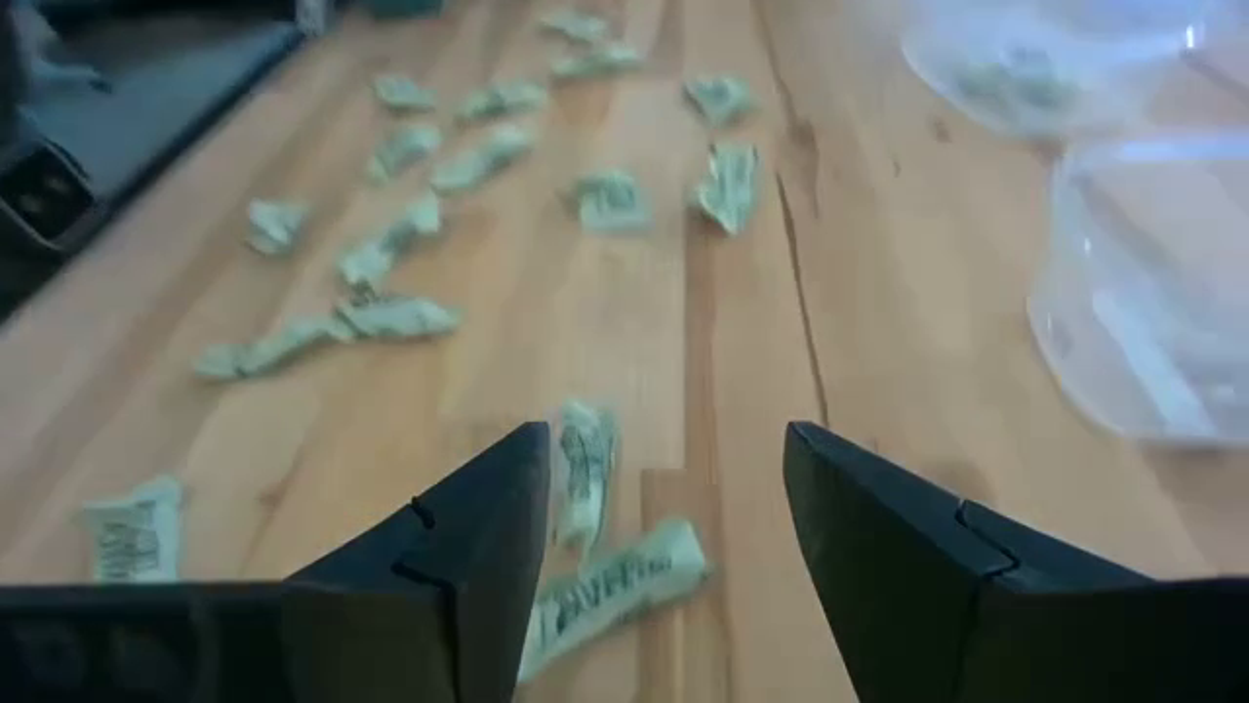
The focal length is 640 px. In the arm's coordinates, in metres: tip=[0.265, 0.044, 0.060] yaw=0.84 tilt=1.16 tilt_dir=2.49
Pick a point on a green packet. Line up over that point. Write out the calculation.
Green packet: pixel (652, 573)
Spot straight below the gripper: (712, 628)
Gap right in the image ~ -0.015 m
Gap up in the image ~ 0.015 m
Image right, in the arm's axes = (cos(yaw), sin(yaw)) = (cos(0.84), sin(0.84)) = (0.667, 0.745)
Image up, in the arm's axes = (-sin(yaw), cos(yaw)) = (-0.745, 0.667)
Move = gap right * image right + gap up * image up = -0.015 * (0.667, 0.745) + 0.015 * (-0.745, 0.667) = (-0.021, -0.001) m
New position = tip + move = (0.265, 0.044) + (-0.021, -0.001) = (0.244, 0.043) m
Length of the move = sqrt((-0.021)**2 + (-0.001)**2) = 0.021 m
Lined up to begin with (within 0.02 m)? 0.021 >= 0.02, so no
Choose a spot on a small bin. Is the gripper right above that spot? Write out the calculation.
Small bin: pixel (1138, 303)
Spot straight below the gripper: (712, 628)
Gap right in the image ~ 0.157 m
Gap up in the image ~ 0.100 m
Image right, in the arm's axes = (cos(yaw), sin(yaw)) = (cos(0.84), sin(0.84)) = (0.667, 0.745)
Image up, in the arm's axes = (-sin(yaw), cos(yaw)) = (-0.745, 0.667)
Move = gap right * image right + gap up * image up = 0.157 * (0.667, 0.745) + 0.100 * (-0.745, 0.667) = (0.030, 0.184) m
New position = tip + move = (0.265, 0.044) + (0.030, 0.184) = (0.295, 0.228) m
Length of the move = sqrt(0.030**2 + 0.184**2) = 0.186 m
Lined up (within 0.02 m)? 0.186 >= 0.02, so no
